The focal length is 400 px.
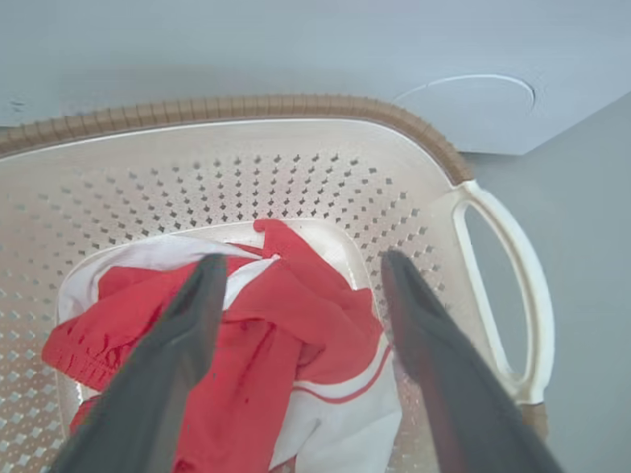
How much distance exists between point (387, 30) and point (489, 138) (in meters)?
0.161

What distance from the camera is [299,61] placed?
228mm

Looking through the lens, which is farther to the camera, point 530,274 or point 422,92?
point 422,92

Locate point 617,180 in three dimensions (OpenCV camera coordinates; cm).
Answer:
(33.3, -6.2, 42.8)

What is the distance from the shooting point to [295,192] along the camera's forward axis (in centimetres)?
29.1

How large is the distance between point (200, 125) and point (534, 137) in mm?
267

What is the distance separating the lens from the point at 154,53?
0.222 metres

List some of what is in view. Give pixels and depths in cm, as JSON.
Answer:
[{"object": "clothes", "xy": [253, 348], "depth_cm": 22.4}, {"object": "basket", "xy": [204, 178], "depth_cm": 25.8}]

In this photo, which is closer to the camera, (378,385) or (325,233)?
(378,385)

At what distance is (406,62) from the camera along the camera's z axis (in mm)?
229

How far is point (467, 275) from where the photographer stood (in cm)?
24.1

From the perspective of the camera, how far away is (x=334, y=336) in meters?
0.227

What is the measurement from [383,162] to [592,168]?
31.5 centimetres

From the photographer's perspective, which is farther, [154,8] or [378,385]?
[378,385]

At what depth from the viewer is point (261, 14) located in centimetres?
19.4

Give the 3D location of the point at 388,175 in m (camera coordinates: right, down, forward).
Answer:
(0.048, -0.040, 0.260)

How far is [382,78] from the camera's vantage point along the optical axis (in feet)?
0.796

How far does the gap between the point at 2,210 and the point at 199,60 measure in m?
0.135
